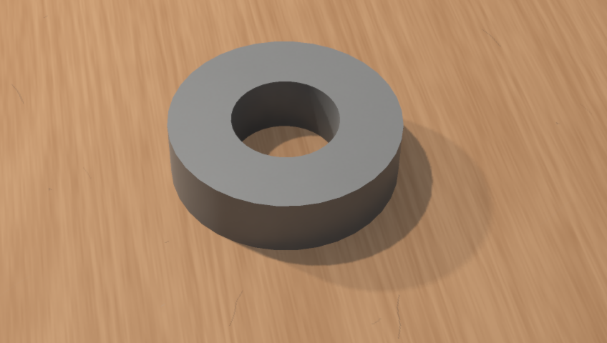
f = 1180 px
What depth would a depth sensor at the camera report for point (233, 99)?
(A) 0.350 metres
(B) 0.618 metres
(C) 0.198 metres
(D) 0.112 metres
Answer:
A
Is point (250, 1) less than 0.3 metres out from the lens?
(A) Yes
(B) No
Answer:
B
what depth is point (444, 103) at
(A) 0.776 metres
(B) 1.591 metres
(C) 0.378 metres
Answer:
C
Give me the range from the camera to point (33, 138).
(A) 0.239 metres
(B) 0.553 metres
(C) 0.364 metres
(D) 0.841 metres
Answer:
C
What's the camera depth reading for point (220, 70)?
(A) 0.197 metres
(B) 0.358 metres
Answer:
B
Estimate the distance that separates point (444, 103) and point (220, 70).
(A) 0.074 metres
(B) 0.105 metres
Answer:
A
